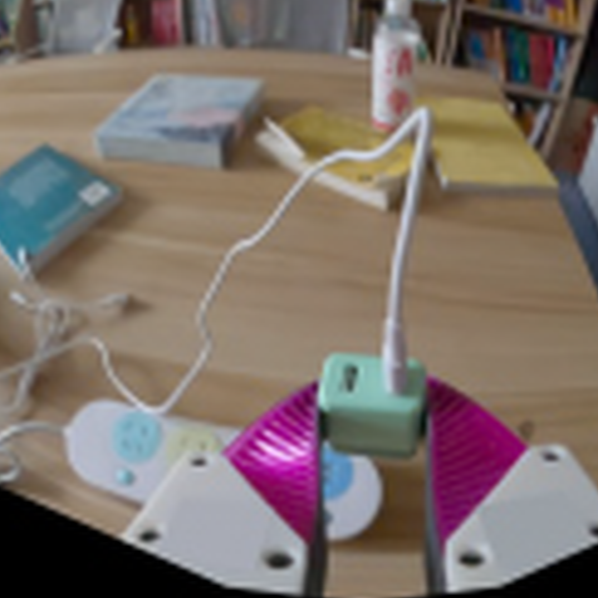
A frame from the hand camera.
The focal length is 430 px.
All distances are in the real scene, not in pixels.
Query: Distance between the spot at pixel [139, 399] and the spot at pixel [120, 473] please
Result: About 83 millimeters.
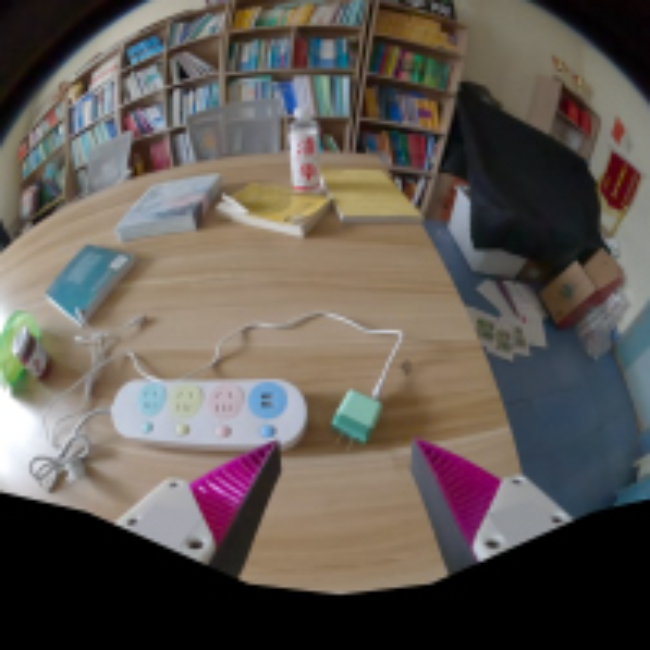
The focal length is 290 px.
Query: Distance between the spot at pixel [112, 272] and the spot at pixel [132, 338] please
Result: About 173 millimeters.
